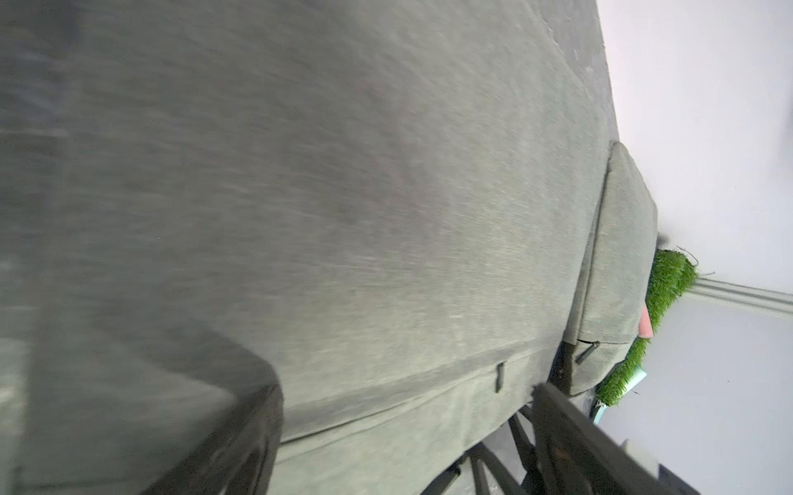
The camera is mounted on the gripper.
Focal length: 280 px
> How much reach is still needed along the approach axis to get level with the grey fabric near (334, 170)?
The grey fabric near (334, 170) is 3.8 centimetres ahead.
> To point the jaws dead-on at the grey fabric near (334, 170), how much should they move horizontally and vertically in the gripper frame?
The gripper should go 2.4 centimetres to the left and 6.5 centimetres up.
